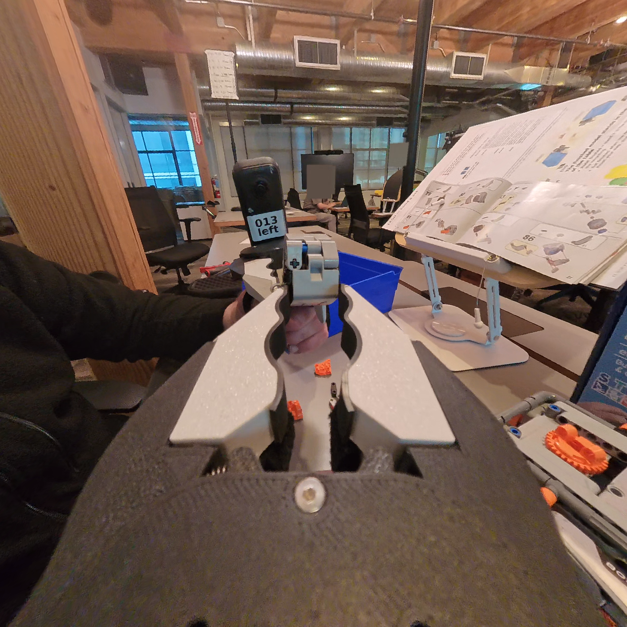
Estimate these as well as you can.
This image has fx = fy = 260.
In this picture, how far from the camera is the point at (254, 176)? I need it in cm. Somewhere near 24.8 cm.
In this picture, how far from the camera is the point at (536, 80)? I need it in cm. Somewhere near 490.3 cm.
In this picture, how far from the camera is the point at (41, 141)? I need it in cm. Somewhere near 51.4 cm.
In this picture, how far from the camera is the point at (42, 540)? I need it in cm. Somewhere near 21.2 cm.
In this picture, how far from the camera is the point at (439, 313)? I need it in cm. Somewhere near 57.4 cm.
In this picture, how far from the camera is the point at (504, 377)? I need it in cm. Somewhere near 39.6 cm.
